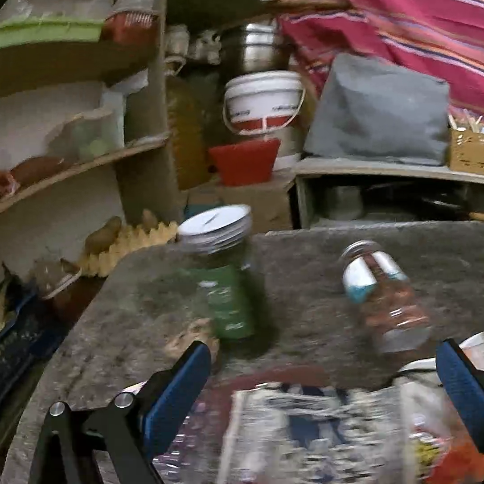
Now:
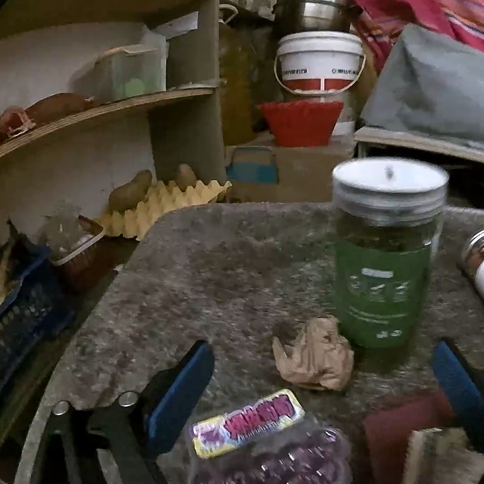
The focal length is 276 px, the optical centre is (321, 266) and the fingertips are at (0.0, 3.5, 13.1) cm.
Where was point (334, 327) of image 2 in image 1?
[206, 323]
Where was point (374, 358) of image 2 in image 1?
[242, 349]
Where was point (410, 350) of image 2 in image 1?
[273, 343]
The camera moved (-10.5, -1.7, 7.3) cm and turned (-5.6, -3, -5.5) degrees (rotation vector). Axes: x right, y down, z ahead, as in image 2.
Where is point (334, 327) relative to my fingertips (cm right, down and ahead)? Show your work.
Same point in image 1: (206, 323)
Lens distortion: too large to triangulate
Depth ≈ 16.4 cm
Right of the camera = (x − centre x) × depth / focal length = (334 − 321) × 16.4 / 276 = 0.8 cm
Down from the camera = (y − centre y) × depth / focal length = (327 − 266) × 16.4 / 276 = 3.6 cm
From the fingertips = (right, down, depth) − fingertips = (0.8, 3.6, 16.4) − (0.0, 3.5, 13.1) = (0.8, 0.1, 3.3) cm
Between the fingers? no
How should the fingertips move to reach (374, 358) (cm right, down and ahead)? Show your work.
Same point in image 1: (242, 349)
Lens distortion: small
With the camera's turn undone = (242, 349) rotated by (5.6, 3, 5.5) degrees = (253, 313)
Shift in x = 253 − 374 = -121 px
Pixels from centre = 253 − 321 = -68 px
Depth = (focal length × move right − pixels from centre × move ahead) / shift = (276 × (-10.5) − (-68) × 7.3) / (-121) = (-2898 − (-496.4)) / (-121) = -2401.6 / (-121) = 19.8 cm
Right of the camera ≈ 4.0 cm
Down from the camera ≈ 6.9 cm
From the fingertips = (right, down, depth) − fingertips = (4.0, 6.9, 19.8) − (0.0, 3.5, 13.1) = (4.0, 3.4, 6.7) cm
Between the fingers? no
